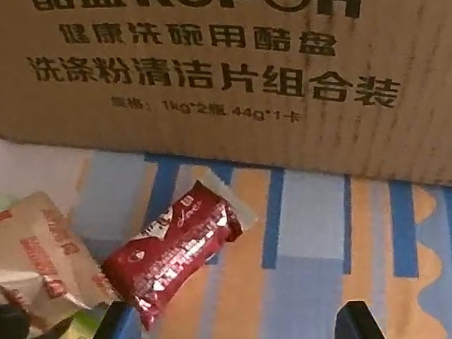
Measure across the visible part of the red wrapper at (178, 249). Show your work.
True span ~ 2.3 cm
Opposite edges: (152, 222), (197, 268)
Span in pixels = sqrt((197 - 152)**2 + (268 - 222)**2) = 64 px
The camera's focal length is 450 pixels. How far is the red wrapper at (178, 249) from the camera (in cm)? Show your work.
Depth = focal length * true span / span in pixels = 450 * 2.3 / 64 = 16.2 cm
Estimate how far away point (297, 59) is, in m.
0.133
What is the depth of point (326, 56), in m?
0.130
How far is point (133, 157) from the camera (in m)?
0.202
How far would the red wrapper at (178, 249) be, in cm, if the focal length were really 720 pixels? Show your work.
Depth = focal length * true span / span in pixels = 720 * 2.3 / 64 = 25.9 cm
